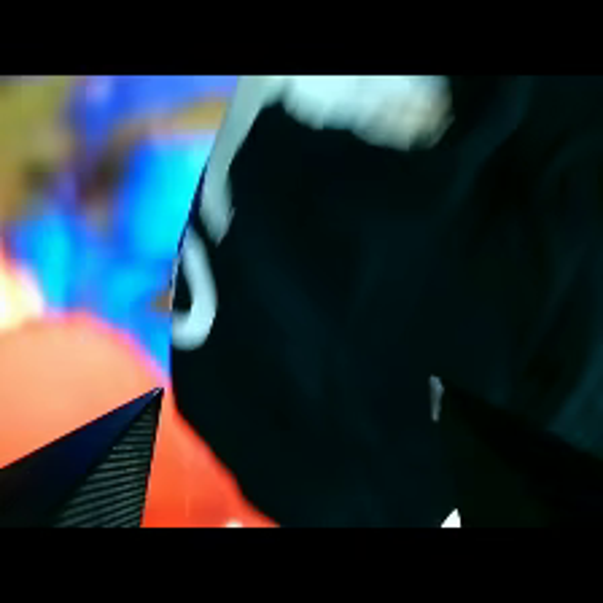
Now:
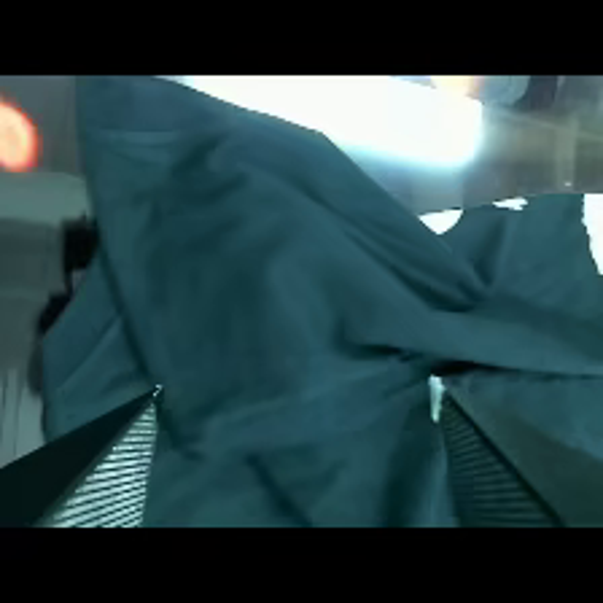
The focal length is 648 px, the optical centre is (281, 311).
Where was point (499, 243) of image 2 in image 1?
out of view
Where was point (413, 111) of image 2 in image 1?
out of view
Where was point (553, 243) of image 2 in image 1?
out of view
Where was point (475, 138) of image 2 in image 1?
out of view
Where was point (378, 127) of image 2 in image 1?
out of view
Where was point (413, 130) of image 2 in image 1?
out of view
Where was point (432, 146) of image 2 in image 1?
out of view
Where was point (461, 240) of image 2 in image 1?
out of view
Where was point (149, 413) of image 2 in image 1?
on the gripper
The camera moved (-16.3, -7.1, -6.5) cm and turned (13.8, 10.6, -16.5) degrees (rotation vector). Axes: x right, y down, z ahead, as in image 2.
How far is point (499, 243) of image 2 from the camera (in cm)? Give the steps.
Match in image 1: out of view, so can't triangulate
Estimated depth ≈ 34.7 cm
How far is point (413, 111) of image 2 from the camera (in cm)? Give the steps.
Match in image 1: out of view, so can't triangulate
Estimated depth ≈ 33.6 cm
